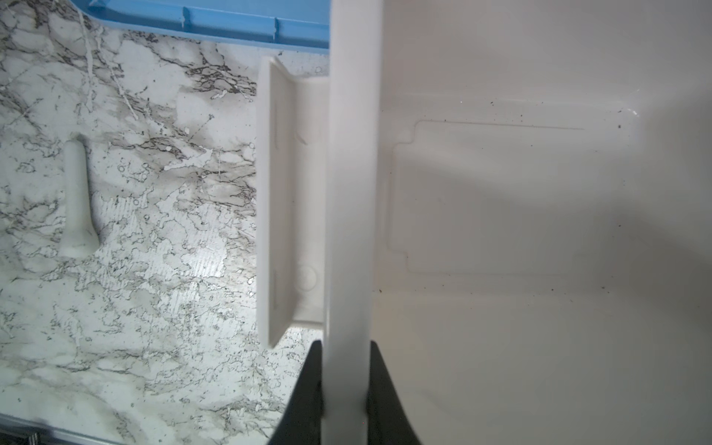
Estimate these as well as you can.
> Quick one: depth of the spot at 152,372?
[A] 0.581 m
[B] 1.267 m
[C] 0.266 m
C
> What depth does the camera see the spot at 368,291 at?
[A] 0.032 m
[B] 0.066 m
B
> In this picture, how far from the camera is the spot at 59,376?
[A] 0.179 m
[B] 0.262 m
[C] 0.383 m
B
